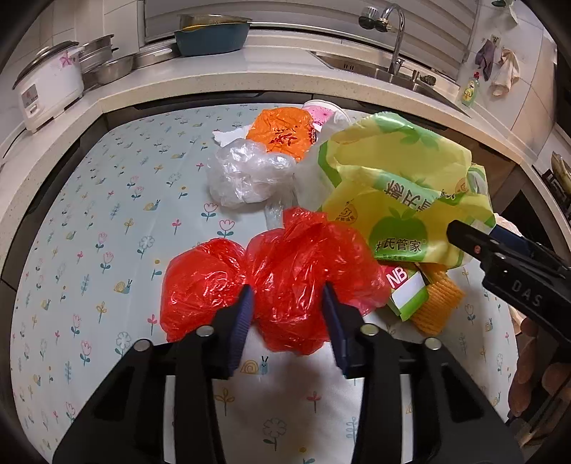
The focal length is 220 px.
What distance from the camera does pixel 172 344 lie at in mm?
72

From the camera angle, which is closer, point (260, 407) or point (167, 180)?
point (260, 407)

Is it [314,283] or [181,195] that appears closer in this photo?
[314,283]

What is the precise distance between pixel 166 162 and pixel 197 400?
0.972 feet

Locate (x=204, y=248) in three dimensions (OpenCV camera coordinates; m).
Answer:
(-0.055, 0.011, 0.139)

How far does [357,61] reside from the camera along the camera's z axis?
69.8cm

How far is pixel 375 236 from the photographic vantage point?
144mm

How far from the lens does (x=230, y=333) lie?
3.02 inches

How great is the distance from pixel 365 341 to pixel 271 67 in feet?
1.634

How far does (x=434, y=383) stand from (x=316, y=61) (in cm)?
68.6

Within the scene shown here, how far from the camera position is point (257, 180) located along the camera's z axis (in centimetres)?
18.4

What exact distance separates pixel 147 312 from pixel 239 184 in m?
0.135

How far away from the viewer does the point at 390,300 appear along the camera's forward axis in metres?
0.142

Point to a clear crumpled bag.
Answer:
(246, 175)

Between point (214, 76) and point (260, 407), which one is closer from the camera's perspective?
point (260, 407)

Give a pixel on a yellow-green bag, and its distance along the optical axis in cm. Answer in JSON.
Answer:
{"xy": [400, 186], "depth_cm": 10.6}

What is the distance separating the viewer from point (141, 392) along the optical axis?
42 millimetres

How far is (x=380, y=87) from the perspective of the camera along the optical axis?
387 millimetres

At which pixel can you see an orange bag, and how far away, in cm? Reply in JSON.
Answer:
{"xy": [282, 129], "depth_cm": 26.1}

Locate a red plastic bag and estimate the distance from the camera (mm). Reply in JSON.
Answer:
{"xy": [278, 282], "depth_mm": 123}

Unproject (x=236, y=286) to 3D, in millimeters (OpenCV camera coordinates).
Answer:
(-29, 31, 121)
